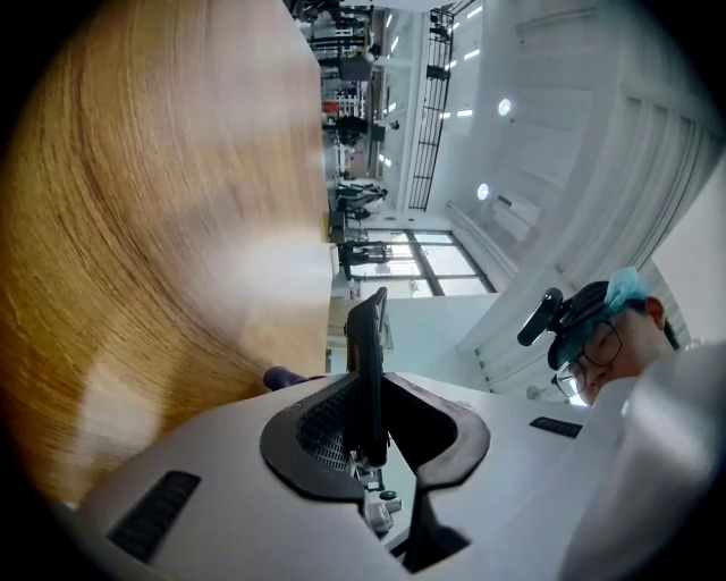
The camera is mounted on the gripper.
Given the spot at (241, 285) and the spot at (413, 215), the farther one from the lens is the spot at (413, 215).
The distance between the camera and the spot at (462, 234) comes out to 5.66 meters.
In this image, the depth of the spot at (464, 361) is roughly 2.64 meters.
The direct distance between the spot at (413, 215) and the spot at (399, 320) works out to 4.75 meters.
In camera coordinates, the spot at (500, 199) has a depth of 3.79 meters.
